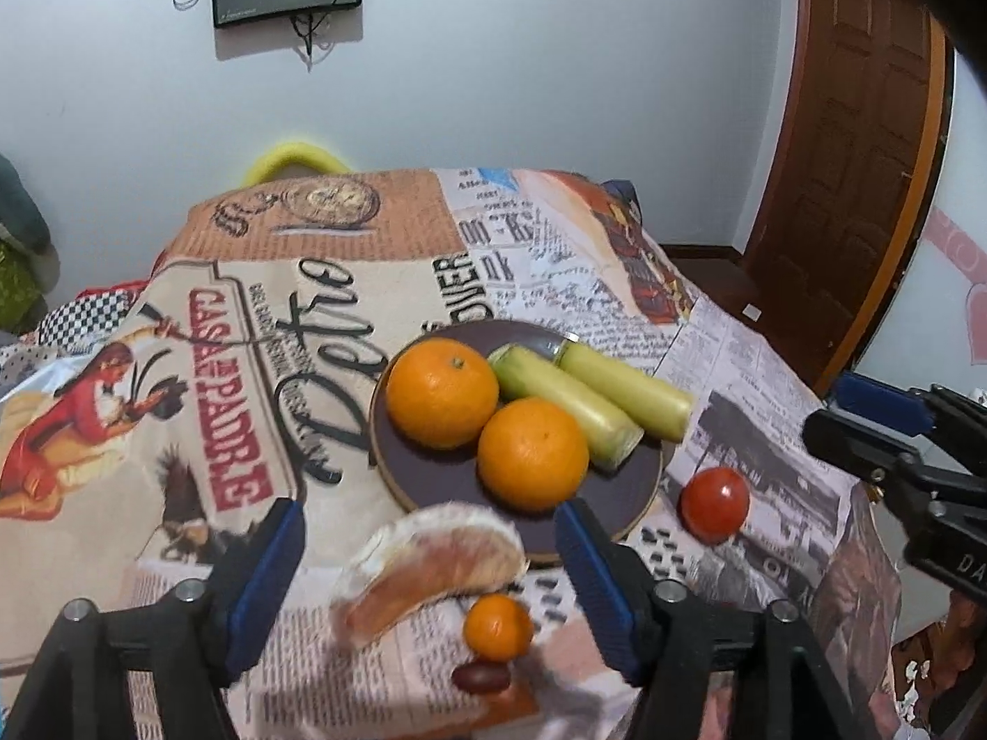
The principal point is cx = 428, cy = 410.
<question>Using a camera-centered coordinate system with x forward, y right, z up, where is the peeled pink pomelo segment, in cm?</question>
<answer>19.2, 0.5, -7.3</answer>
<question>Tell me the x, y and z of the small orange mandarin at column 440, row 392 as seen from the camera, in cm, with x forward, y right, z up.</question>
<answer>23.5, 0.4, 0.0</answer>
